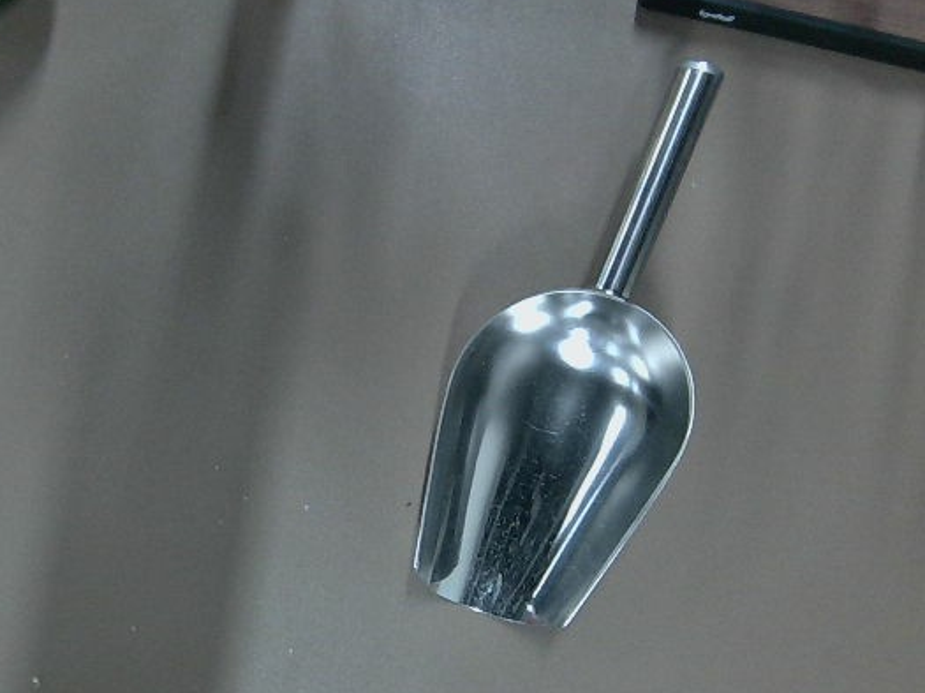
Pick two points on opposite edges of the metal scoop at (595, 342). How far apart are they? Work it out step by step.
True size ≈ 7.8 cm
Edges: (527, 298), (692, 406)
Apparent size = sqrt((692 - 527)^2 + (406 - 298)^2) = 197 px
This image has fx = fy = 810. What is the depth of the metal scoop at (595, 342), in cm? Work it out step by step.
Depth = focal length * true size / apparent size = 810 * 7.8 / 197 = 32.1 cm
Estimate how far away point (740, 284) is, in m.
0.366
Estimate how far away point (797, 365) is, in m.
0.365
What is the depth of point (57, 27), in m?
0.363
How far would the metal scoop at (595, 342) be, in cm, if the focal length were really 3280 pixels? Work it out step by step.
Depth = focal length * true size / apparent size = 3280 * 7.8 / 197 = 129.9 cm
